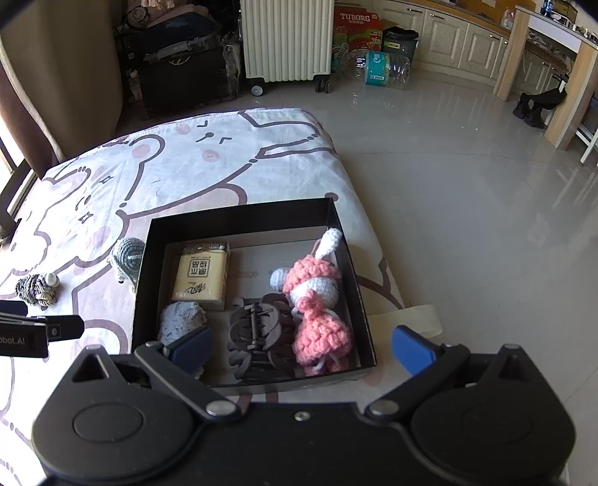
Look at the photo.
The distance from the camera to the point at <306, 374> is 23.1 cm.
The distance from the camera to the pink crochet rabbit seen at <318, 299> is 23.1 cm.
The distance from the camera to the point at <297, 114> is 51.9 cm.
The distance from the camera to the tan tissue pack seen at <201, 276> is 27.0 cm.
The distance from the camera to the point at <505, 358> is 6.8 cm.
